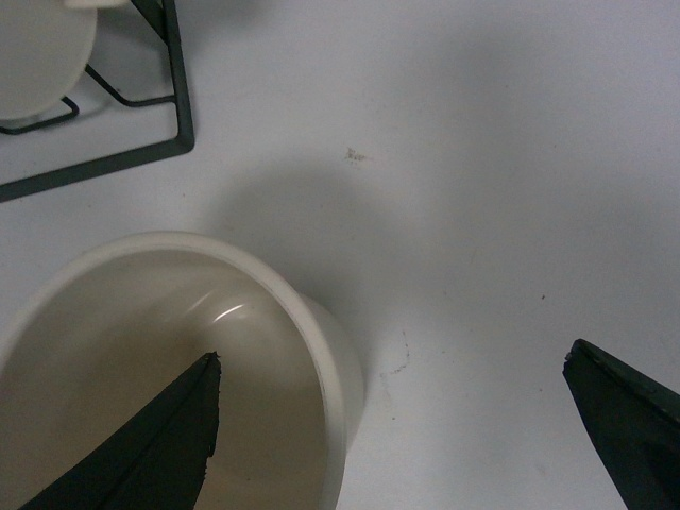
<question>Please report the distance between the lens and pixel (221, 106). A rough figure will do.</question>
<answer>around 22 centimetres</answer>
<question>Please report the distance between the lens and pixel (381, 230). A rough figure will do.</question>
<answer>around 19 centimetres</answer>
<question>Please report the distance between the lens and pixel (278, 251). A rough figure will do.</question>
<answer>around 20 centimetres</answer>
